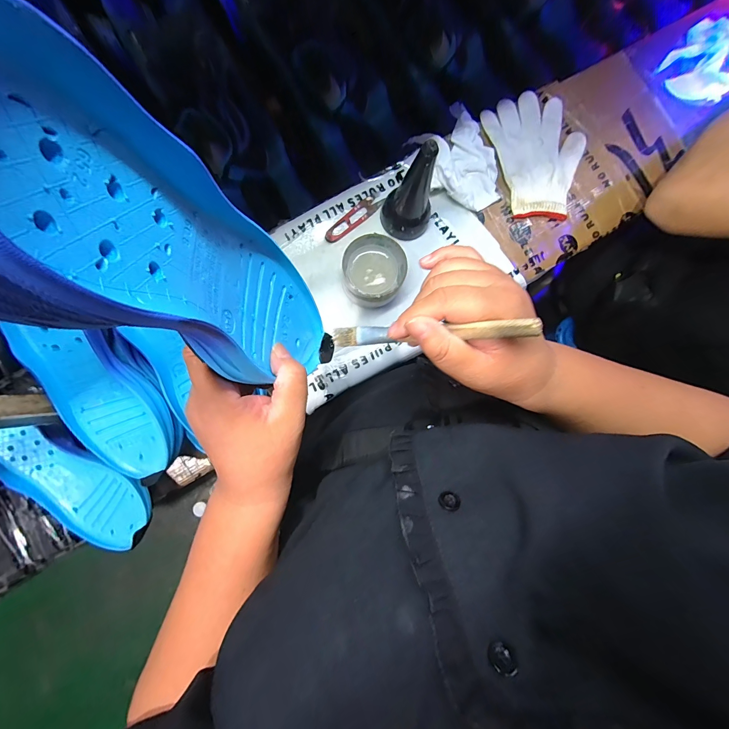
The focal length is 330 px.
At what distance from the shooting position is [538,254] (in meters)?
0.495

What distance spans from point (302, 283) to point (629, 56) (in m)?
0.713

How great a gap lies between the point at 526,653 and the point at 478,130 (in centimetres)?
59.6

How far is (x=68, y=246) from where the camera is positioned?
101 millimetres

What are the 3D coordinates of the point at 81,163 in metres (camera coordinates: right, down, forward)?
(-0.091, -0.065, 0.106)

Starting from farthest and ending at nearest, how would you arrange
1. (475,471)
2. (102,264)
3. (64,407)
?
(64,407)
(475,471)
(102,264)

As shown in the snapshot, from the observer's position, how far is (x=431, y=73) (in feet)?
1.752

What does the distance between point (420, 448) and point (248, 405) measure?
116mm

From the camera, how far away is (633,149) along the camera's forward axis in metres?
0.522

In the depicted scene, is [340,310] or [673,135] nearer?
[340,310]

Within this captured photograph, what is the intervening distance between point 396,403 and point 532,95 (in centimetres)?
54.7

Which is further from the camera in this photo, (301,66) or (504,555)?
(301,66)

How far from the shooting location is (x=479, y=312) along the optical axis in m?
0.197

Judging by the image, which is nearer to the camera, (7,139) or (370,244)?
(7,139)

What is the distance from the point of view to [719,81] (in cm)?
54.3

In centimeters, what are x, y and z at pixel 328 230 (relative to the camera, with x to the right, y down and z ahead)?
(-5.0, -18.9, 46.0)

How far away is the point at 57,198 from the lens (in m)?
0.099

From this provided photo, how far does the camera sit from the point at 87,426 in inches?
14.02

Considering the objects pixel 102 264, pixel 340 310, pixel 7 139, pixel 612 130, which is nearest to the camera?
pixel 7 139

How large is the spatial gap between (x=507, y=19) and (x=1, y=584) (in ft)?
3.778

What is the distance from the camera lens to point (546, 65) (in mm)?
596

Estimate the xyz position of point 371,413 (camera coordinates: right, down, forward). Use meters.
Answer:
(0.007, 0.048, 0.324)

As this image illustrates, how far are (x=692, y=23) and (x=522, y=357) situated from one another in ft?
2.525
